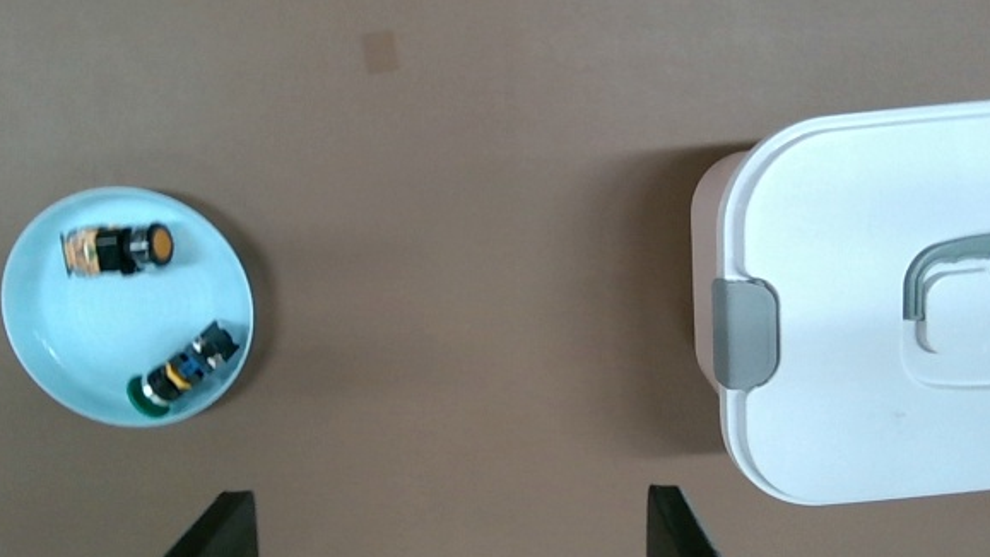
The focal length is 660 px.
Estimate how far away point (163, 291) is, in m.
0.510
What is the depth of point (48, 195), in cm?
49.6
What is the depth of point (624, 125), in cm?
50.6
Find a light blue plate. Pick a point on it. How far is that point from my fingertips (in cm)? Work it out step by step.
Where the fingertips would meet: pixel (456, 500), depth ≈ 16.4 cm
Light blue plate: pixel (84, 335), depth ≈ 51.5 cm
Ahead = object depth - fingertip depth = 51.5 - 16.4 = 35.1 cm
Right of the fingertips ≈ -31.4 cm
Down from the fingertips ≈ 0.5 cm
Total distance = √(ahead² + right² + down²) = √(35.1² + (-31.4)² + 0.5²) = 47.1 cm
